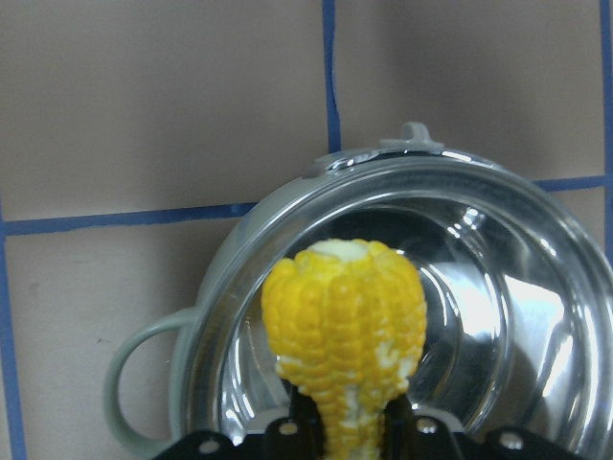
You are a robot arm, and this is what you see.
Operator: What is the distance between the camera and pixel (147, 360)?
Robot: approx. 33.3 centimetres
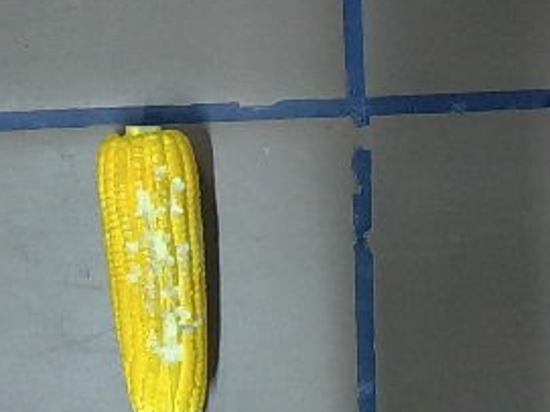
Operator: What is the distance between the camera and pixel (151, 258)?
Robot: approx. 46.0 centimetres
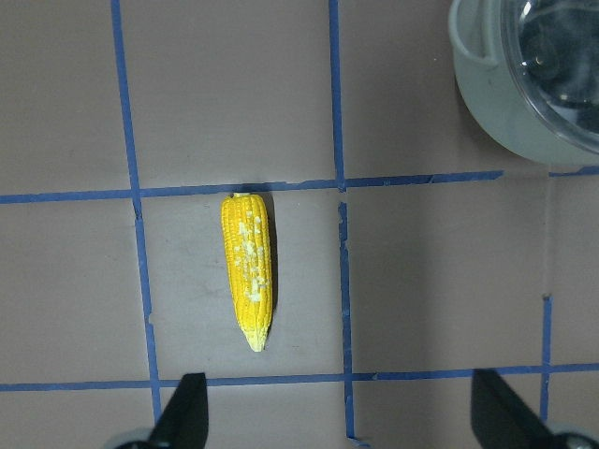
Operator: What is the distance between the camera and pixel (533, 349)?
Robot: approx. 52.0 centimetres
